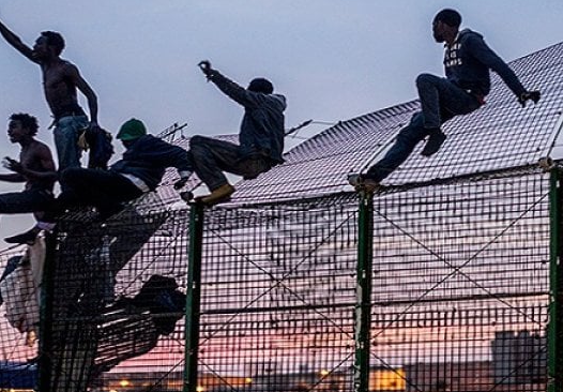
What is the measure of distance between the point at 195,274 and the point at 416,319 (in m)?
2.14

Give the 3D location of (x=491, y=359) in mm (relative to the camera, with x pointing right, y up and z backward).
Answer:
(1454, -1129, -10860)

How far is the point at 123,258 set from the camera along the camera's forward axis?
44.3 ft

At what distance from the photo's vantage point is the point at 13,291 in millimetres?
14254

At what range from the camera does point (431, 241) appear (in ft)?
36.8

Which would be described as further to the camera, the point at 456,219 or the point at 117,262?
the point at 117,262

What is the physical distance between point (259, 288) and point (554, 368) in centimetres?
259

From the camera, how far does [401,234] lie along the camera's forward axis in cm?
1143

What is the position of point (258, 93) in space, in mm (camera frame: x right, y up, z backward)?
(-203, 904, -13844)

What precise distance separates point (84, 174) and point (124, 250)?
0.86 meters

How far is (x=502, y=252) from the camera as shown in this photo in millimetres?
10934

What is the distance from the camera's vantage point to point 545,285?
35.1 feet

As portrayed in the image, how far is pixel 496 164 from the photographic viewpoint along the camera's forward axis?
11329mm

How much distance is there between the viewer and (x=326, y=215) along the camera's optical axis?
12.0 metres

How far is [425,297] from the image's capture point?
11126 mm

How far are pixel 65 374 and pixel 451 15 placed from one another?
4529 millimetres

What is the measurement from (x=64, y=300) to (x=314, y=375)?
3158 millimetres

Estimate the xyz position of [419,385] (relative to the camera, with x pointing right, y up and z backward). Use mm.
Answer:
(966, -1327, -11028)

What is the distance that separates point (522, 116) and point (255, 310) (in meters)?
2.51

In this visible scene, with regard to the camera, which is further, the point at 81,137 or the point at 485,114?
the point at 81,137

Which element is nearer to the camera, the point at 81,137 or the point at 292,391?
the point at 292,391
